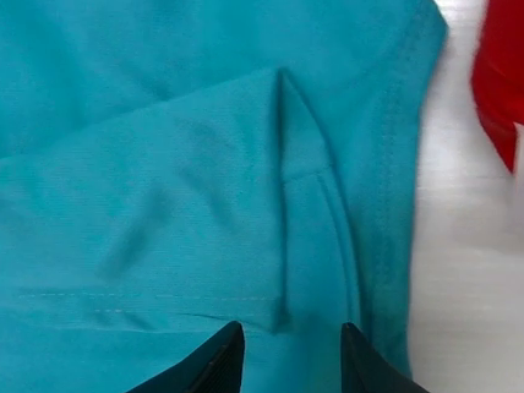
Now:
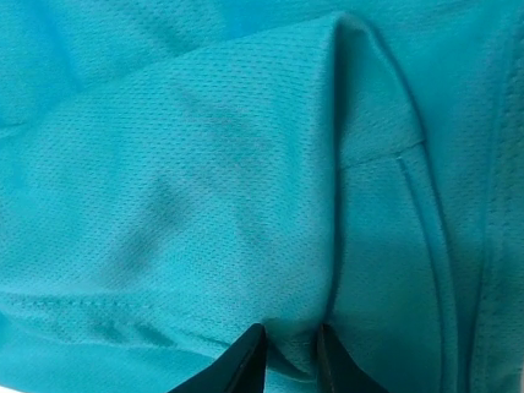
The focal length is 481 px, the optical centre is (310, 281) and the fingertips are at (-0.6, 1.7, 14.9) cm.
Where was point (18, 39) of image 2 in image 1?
[27, 86]
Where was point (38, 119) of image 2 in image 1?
[45, 148]
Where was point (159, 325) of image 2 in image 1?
[145, 308]
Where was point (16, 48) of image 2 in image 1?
[24, 92]
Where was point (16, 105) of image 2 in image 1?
[20, 140]
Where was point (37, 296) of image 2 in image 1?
[40, 289]
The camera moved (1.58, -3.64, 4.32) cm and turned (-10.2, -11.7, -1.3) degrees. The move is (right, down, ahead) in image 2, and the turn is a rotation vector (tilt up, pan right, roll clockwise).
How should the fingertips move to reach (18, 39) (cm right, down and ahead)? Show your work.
Same point in image 1: (27, 86)
Lens distortion: small
Without the rotation = (27, 86) rotated by (10.2, 11.7, 1.3) degrees = (133, -3)
Parallax in x = 133 - 18 = 115 px
Pixels from centre = 133 - 310 = -177 px
Depth = (focal length * move right - pixels from centre * move ahead) / parallax = (481 * 1.58 - (-177) * 4.32) / 115 = (759.98 - (-764.64)) / 115 = 1524.62 / 115 = 13.3 cm
Right of the camera = (x - centre x) * depth / focal length = (18 - 310) * 13.3 / 481 = -8.1 cm
Down from the camera = (y - centre y) * depth / focal length = (39 - 281) * 13.3 / 481 = -6.7 cm
Offset = (right, down, depth) - fingertips = (-8.1, -6.7, 13.3) - (-0.6, 1.7, 14.9) = (-7.5, -8.4, -1.6) cm
Would closing now pinch that exact spot? no
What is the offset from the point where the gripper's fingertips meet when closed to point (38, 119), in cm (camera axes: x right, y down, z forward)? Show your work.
Same point in image 1: (45, 148)
Lens distortion: small
Without the rotation = (45, 148) rotated by (10.2, 11.7, 1.3) degrees = (153, 61)
Parallax in x = 153 - 38 = 115 px
Pixels from centre = 153 - 310 = -157 px
Depth = (focal length * move right - pixels from centre * move ahead) / parallax = (481 * 1.58 - (-157) * 4.32) / 115 = (759.98 - (-678.24)) / 115 = 1438.22 / 115 = 12.5 cm
Right of the camera ~ -7.2 cm
Down from the camera ~ -4.3 cm
Offset = (right, down, depth) - fingertips = (-7.2, -4.3, 12.5) - (-0.6, 1.7, 14.9) = (-6.6, -6.0, -2.4) cm
Would closing now pinch that exact spot? no
